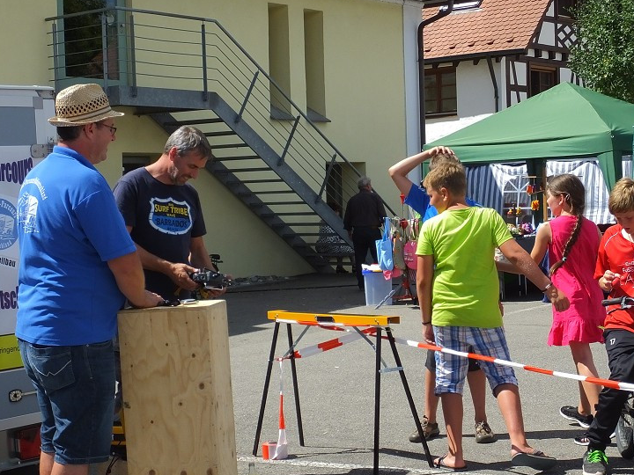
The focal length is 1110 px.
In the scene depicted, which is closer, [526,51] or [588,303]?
[588,303]

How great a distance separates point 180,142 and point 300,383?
4.34 metres

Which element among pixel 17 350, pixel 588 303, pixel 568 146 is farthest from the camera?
pixel 568 146

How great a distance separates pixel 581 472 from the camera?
20.7ft

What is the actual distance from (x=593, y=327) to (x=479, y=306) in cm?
104

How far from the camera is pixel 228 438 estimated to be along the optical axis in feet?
16.0

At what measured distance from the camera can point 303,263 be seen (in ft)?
71.6

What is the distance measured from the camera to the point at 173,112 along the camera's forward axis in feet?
64.6

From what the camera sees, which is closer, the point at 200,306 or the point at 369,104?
the point at 200,306

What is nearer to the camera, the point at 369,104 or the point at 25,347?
the point at 25,347

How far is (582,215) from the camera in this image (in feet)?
23.8

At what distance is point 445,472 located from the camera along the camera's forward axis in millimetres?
6425

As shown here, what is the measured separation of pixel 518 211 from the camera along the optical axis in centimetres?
1843

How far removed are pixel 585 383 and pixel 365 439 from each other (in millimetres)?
1522

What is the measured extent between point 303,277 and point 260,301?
13.5 ft

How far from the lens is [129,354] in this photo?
15.9 ft

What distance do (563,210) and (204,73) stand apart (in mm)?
12111

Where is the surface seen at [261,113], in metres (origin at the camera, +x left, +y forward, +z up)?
(1.05, 21.34, 2.37)

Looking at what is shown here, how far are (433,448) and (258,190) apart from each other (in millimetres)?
14215

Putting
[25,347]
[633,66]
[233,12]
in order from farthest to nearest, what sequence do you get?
[633,66]
[233,12]
[25,347]

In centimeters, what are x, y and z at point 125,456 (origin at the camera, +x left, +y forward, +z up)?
(93, 539, -107)

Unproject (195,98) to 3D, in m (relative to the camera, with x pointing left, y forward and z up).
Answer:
(2.02, 18.69, 2.31)

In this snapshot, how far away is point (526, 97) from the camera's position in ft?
106
